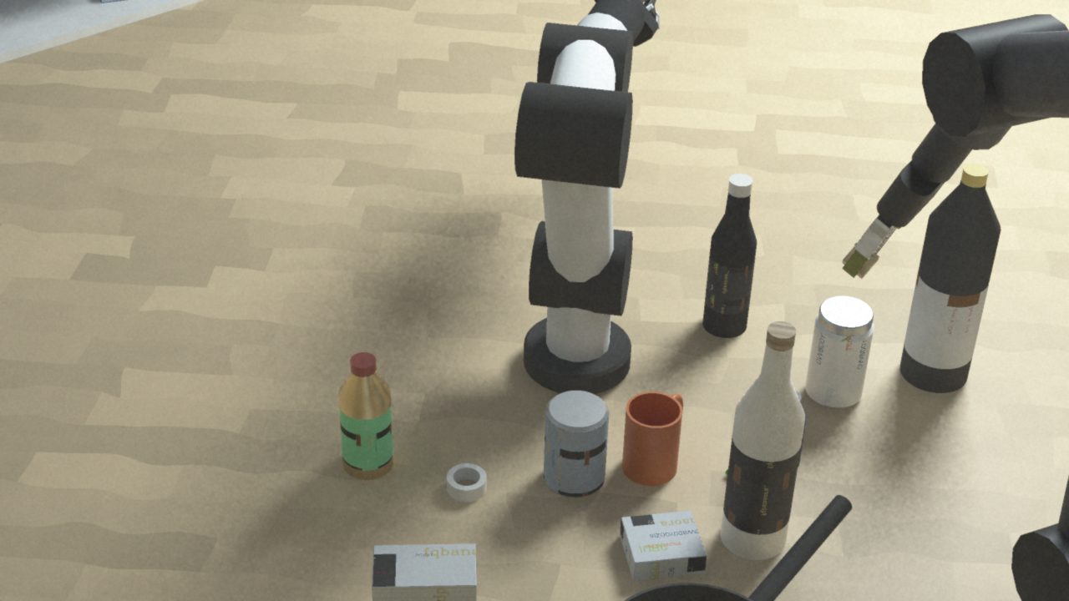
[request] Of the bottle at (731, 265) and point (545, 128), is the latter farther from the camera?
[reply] No
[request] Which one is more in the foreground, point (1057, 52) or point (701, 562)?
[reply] Point (1057, 52)
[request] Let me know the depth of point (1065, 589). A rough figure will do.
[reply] Roughly 1.6 metres
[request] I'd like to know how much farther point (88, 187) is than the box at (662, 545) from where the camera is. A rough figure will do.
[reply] Roughly 0.6 metres
